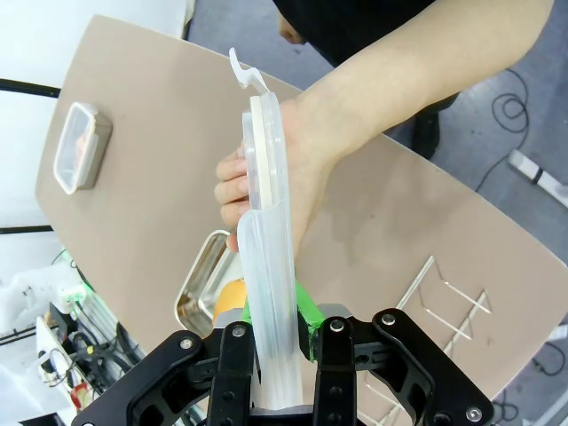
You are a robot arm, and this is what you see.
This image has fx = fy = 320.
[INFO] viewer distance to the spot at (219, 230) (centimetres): 48
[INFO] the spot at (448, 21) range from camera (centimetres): 20
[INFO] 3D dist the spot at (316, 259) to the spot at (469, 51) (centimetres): 32
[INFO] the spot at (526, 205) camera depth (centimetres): 95
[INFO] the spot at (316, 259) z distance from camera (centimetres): 44
